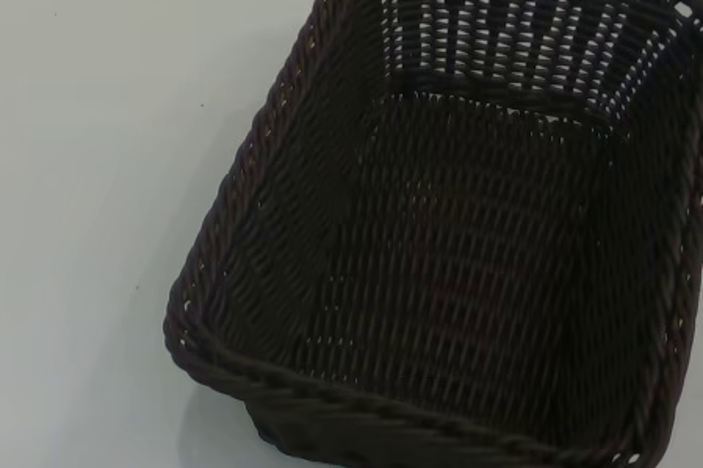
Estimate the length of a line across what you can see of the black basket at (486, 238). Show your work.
Physical size ≈ 20.5 cm
Edge pixels: (224, 179), (701, 258)
Apparent size = √((701 − 224)² + (258 − 179)²) = 483 px
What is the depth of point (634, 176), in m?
0.500
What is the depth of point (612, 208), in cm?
51.6
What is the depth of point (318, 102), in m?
0.478
